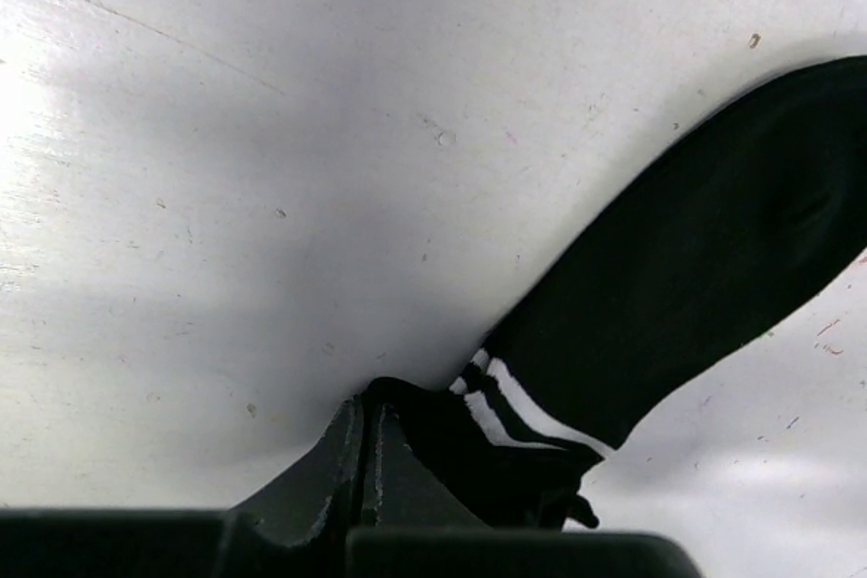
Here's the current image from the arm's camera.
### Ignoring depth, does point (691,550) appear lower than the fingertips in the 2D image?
Yes.

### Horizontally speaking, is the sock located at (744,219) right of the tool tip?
Yes.

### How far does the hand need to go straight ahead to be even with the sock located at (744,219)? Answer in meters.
Approx. 0.042 m.

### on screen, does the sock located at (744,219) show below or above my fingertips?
Above.

